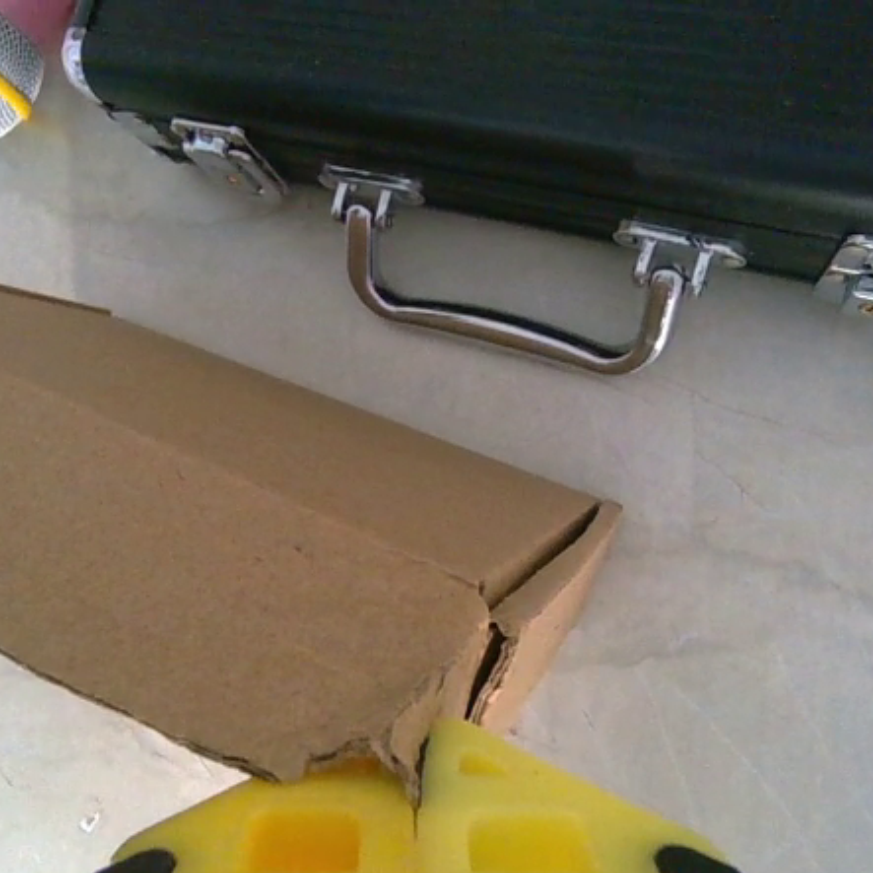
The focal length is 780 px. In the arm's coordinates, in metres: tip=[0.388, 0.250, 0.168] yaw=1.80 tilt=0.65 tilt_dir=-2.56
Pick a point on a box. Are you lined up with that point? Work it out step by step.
Box: at (272, 572)
Going straight down, the gripper lands at: (536, 661)
Gap right in the image ≈ -0.020 m
Gap up in the image ≈ 0.024 m
Image right, in the arm's axes = (cos(yaw), sin(yaw)) = (cos(1.80), sin(1.80)) = (-0.227, 0.974)
Image up, in the arm's axes = (-sin(yaw), cos(yaw)) = (-0.974, -0.227)
Move = gap right × image right + gap up × image up = -0.020 × (-0.227, 0.974) + 0.024 × (-0.974, -0.227) = (-0.019, -0.025) m
New position = tip + move = (0.388, 0.250) + (-0.019, -0.025) = (0.369, 0.225) m
Length of the move = √((-0.019)² + (-0.025)²) = 0.031 m
Lined up (within 0.02 m)? 0.031 ≥ 0.02, so no
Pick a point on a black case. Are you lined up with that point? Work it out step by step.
Black case: at (775, 129)
Going straight down, the gripper lands at: (536, 661)
Gap right in the image ≈ 0.065 m
Gap up in the image ≈ 0.124 m
Image right, in the arm's axes = (cos(yaw), sin(yaw)) = (cos(1.80), sin(1.80)) = (-0.227, 0.974)
Image up, in the arm's axes = (-sin(yaw), cos(yaw)) = (-0.974, -0.227)
Move = gap right × image right + gap up × image up = 0.065 × (-0.227, 0.974) + 0.124 × (-0.974, -0.227) = (-0.136, 0.035) m
New position = tip + move = (0.388, 0.250) + (-0.136, 0.035) = (0.252, 0.285) m
Length of the move = √((-0.136)² + 0.035²) = 0.140 m
Lined up (within 0.02 m)? 0.140 ≥ 0.02, so no
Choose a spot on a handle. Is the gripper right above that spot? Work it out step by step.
Handle: at (477, 324)
Going straight down, the gripper lands at: (536, 661)
Gap right in the image ≈ -0.014 m
Gap up in the image ≈ 0.105 m
Image right, in the arm's axes = (cos(yaw), sin(yaw)) = (cos(1.80), sin(1.80)) = (-0.227, 0.974)
Image up, in the arm's axes = (-sin(yaw), cos(yaw)) = (-0.974, -0.227)
Move = gap right × image right + gap up × image up = -0.014 × (-0.227, 0.974) + 0.105 × (-0.974, -0.227) = (-0.099, -0.037) m
New position = tip + move = (0.388, 0.250) + (-0.099, -0.037) = (0.289, 0.213) m
Length of the move = √((-0.099)² + (-0.037)²) = 0.106 m
Lined up (within 0.02 m)? 0.106 ≥ 0.02, so no
